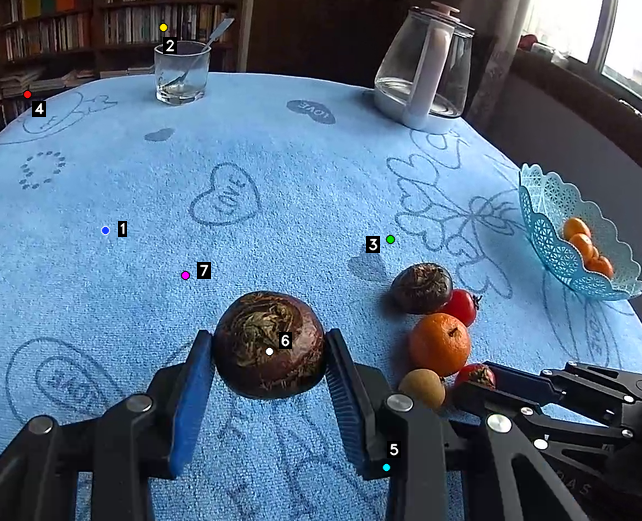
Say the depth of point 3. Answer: 282mm.
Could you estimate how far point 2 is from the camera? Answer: 1371mm.
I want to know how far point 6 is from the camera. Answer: 102mm.
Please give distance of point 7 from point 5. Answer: 178mm.
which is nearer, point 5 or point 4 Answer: Point 5.
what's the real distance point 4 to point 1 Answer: 2216mm.
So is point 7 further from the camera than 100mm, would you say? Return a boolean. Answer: True
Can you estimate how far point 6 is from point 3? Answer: 199mm.
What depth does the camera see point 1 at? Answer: 210mm.
